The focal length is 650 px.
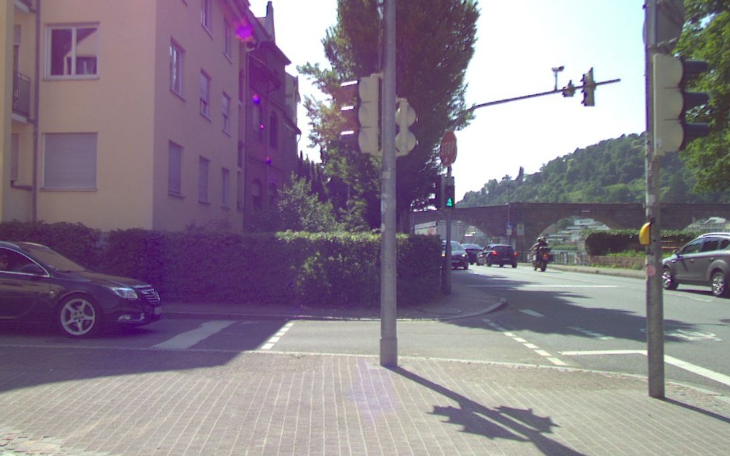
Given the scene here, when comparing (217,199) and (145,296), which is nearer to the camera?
(145,296)

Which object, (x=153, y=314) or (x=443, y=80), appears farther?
(x=443, y=80)

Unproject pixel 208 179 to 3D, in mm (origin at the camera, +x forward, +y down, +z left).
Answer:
(21690, -1608, 5323)

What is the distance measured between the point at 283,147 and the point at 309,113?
30.8 ft

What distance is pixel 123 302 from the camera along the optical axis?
9.40m

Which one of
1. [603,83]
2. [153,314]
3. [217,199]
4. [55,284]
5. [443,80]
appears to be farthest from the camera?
[217,199]

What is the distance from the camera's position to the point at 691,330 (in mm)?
11673

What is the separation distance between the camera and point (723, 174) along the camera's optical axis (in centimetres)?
3364

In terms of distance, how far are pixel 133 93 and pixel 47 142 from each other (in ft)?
8.51

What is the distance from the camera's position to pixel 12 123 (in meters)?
15.3

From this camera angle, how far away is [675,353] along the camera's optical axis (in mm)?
9194

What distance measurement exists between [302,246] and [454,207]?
4179 millimetres

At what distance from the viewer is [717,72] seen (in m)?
27.4

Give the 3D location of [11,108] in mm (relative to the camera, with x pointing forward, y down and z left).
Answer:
(14836, -2822, 8582)

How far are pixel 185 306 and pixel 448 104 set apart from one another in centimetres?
943

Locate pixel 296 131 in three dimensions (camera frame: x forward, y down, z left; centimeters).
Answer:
(3650, -527, 393)

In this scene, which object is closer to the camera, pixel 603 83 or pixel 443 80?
pixel 603 83

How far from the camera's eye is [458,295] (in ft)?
54.5

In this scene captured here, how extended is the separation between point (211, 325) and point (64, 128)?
24.7 ft

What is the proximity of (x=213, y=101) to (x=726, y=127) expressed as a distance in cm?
2218

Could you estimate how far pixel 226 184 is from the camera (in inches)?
979

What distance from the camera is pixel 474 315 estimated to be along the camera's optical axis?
14.0m

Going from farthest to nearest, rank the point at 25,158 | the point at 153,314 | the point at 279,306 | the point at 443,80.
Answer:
the point at 443,80
the point at 25,158
the point at 279,306
the point at 153,314
